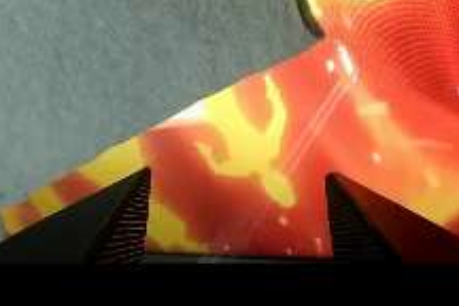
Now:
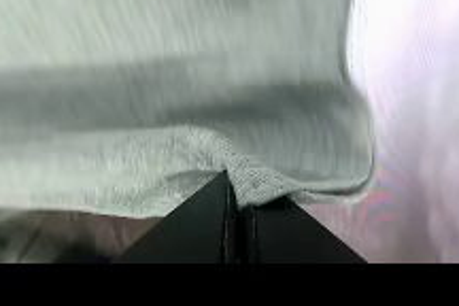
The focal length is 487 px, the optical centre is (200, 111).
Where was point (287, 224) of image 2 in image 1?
on the gripper
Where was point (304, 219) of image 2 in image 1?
on the gripper
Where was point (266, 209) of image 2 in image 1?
on the gripper
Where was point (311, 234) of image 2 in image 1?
on the gripper
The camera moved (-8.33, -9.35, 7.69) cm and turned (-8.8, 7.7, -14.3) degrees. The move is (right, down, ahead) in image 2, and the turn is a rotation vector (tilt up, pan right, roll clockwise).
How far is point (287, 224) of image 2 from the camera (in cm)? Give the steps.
In image 1: it moves with the camera, so can't triangulate
Depth ≈ 11.7 cm
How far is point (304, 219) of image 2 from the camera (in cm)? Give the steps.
In image 1: it moves with the camera, so can't triangulate
Depth ≈ 12.0 cm
